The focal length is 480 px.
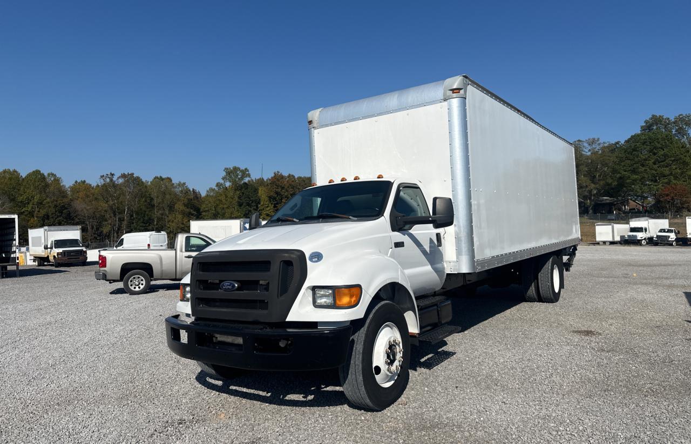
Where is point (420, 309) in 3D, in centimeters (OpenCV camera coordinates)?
(81, 95, 521)

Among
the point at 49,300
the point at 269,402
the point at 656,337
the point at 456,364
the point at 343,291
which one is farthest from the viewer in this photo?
the point at 49,300

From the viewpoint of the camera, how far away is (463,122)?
594 cm

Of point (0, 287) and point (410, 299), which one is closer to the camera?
point (410, 299)

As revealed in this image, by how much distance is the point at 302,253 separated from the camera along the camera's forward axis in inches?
158

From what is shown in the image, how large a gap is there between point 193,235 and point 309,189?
10.2 m

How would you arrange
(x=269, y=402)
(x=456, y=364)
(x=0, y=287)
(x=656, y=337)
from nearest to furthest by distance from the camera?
(x=269, y=402) → (x=456, y=364) → (x=656, y=337) → (x=0, y=287)

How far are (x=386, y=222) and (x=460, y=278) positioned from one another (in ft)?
6.66

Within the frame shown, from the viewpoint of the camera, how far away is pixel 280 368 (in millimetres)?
3791

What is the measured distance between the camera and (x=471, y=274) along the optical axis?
6.75 meters

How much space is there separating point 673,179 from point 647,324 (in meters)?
80.3

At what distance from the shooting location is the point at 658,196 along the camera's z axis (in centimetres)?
7169

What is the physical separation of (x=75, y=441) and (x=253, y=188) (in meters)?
73.5

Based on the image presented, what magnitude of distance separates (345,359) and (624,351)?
14.1 ft

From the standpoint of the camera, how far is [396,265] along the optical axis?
15.6 ft

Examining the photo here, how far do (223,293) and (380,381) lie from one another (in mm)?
1596

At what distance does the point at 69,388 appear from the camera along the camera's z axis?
17.2 ft

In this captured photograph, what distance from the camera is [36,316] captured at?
33.7 feet

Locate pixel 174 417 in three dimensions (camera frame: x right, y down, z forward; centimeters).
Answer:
(-154, 176, 432)

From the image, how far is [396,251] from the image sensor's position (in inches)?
197

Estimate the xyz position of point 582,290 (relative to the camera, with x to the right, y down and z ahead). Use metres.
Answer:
(5.96, 1.73, 12.05)

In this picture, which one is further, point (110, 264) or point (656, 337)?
point (110, 264)

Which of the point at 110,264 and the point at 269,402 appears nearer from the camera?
the point at 269,402
